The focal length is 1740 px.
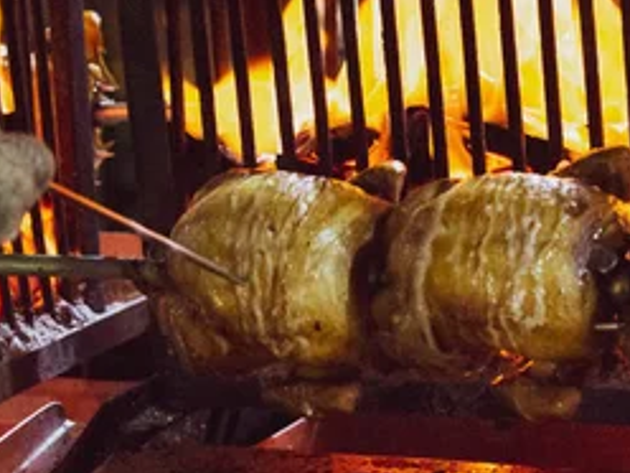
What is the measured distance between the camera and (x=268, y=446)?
3.10m

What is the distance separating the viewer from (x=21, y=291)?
328 cm

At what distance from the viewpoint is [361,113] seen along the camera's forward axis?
9.04ft

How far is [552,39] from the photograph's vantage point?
2567mm

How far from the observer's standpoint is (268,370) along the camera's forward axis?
267 cm

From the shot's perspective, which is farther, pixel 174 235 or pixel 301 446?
pixel 301 446

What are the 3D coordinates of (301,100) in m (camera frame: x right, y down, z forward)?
(-0.03, -0.27, 3.42)

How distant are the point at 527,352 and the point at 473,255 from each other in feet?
0.50

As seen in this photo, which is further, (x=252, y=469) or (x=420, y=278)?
(x=252, y=469)

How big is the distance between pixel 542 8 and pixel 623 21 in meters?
0.12

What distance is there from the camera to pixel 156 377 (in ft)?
9.92

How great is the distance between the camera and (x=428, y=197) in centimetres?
252

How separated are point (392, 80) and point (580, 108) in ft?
1.32

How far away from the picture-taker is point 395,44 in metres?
2.67

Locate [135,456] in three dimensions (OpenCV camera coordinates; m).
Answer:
(-0.31, 0.38, 3.01)

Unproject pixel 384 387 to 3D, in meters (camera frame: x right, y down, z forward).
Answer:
(0.12, 0.25, 2.88)

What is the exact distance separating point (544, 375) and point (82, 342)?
3.74 ft

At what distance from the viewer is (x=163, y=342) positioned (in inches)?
117

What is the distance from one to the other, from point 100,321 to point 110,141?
1726 mm

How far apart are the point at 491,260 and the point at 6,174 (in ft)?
2.39
